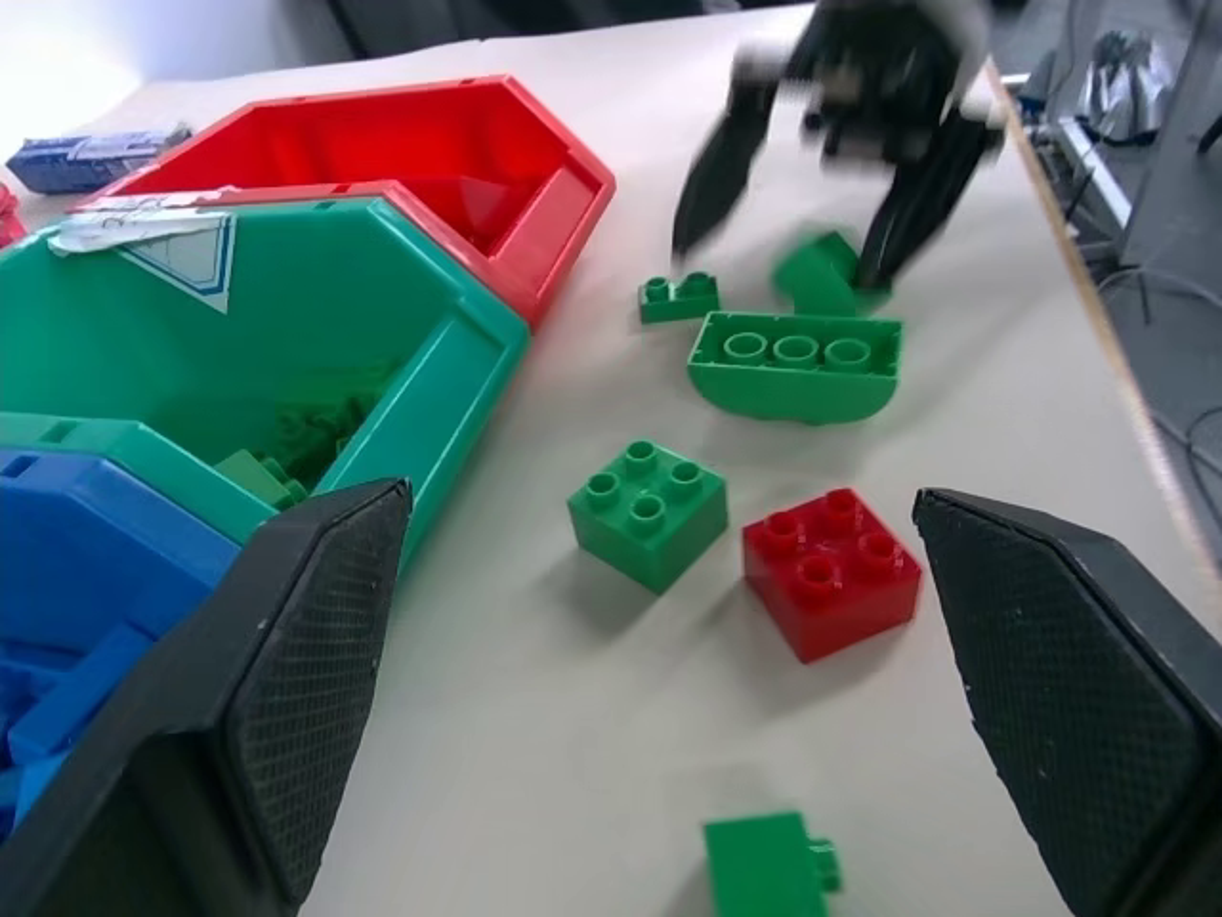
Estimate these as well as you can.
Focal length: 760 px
width (the red brick @ (833, 572)) = 36 mm
depth order the green bin vs the small green brick @ (770, 862) - farther = the green bin
point-to-point distance the small green brick @ (770, 862)–the red brick @ (833, 572) = 65 mm
